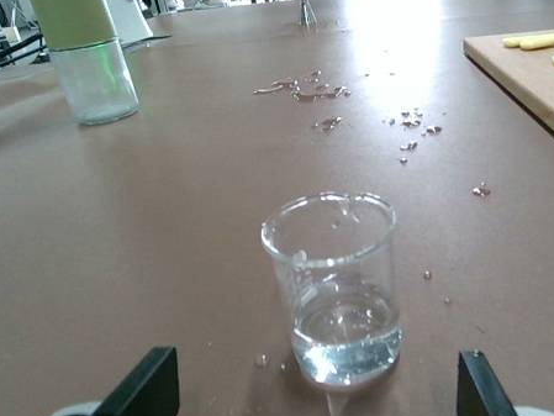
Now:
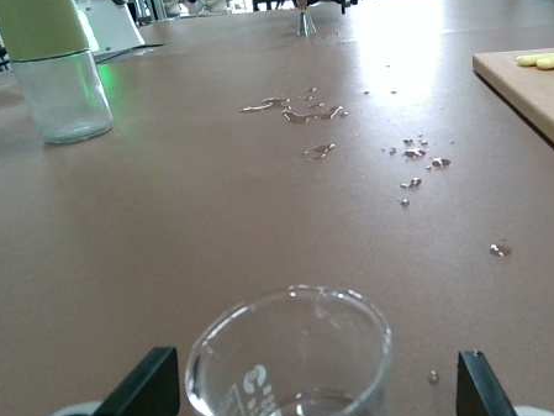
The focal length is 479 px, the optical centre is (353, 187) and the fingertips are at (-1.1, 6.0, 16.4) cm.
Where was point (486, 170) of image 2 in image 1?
[473, 134]
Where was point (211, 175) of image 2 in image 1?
[234, 146]
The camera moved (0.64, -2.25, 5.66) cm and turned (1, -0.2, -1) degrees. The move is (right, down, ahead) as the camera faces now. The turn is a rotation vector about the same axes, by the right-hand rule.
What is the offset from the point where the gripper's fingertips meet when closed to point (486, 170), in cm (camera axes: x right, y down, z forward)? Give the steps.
Same point in image 1: (473, 134)
Lens distortion: small
With the camera's turn undone = (473, 134) rotated by (-1, 0.2, 1) degrees = (475, 145)
Shift in y = 145 - 170 = -25 px
Pixels from centre = 145 - 187 = -42 px
Depth = (focal length * move down - pixels from centre * move ahead) / shift = (479 * (-2.25) - (-42) * 5.66) / (-25) = (-1077.75 - (-237.72)) / (-25) = -840.03 / (-25) = 33.6 cm
Right of the camera = (x - centre x) * depth / focal length = (486 - 353) * 33.6 / 479 = 9.3 cm
Down from the camera = (y - centre y) * depth / focal length = (170 - 187) * 33.6 / 479 = -1.2 cm
From the fingertips = (right, down, depth) - fingertips = (9.3, -1.2, 33.6) - (-1.1, 6.0, 16.4) = (10.4, -7.2, 17.2) cm
Would closing now pinch that exact spot? no
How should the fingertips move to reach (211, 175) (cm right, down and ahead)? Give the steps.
Same point in image 1: (234, 146)
Lens distortion: small
With the camera's turn undone = (234, 146) rotated by (-1, 0.2, 1) degrees = (237, 152)
Shift in x = 237 - 211 = 26 px
Pixels from centre = 237 - 353 = -116 px
Depth = (focal length * move right - pixels from centre * move ahead) / shift = (479 * 0.64 - (-116) * 5.66) / 26 = (306.56 - (-656.56)) / 26 = 963.12 / 26 = 37.0 cm
Right of the camera = (x - centre x) * depth / focal length = (211 - 353) * 37.0 / 479 = -11.0 cm
Down from the camera = (y - centre y) * depth / focal length = (175 - 187) * 37.0 / 479 = -0.9 cm
From the fingertips = (right, down, depth) - fingertips = (-11.0, -0.9, 37.0) - (-1.1, 6.0, 16.4) = (-9.9, -6.9, 20.6) cm
Would closing now pinch that exact spot? no
